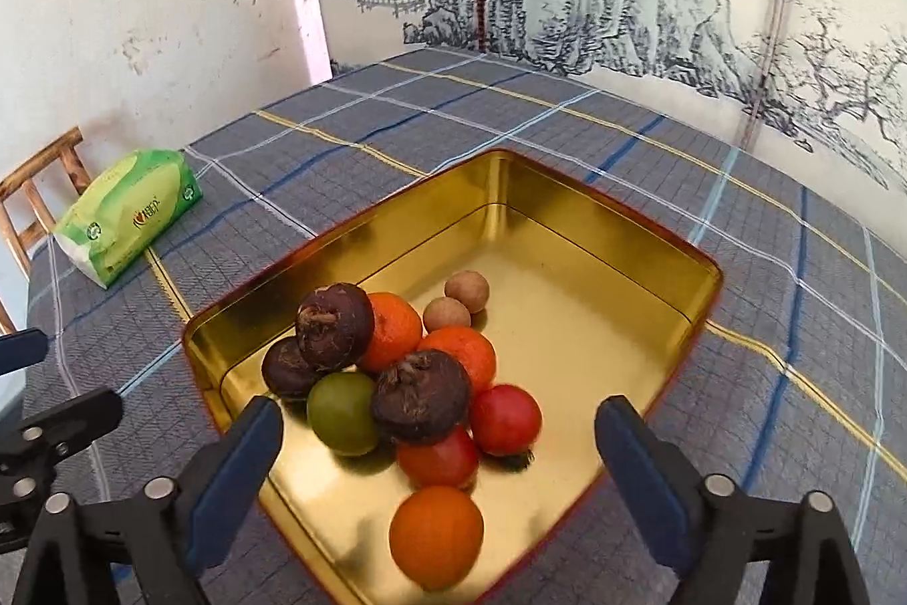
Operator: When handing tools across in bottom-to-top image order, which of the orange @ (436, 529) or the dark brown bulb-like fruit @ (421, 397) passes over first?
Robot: the orange
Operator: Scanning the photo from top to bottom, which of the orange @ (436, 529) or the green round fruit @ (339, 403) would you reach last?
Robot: the orange
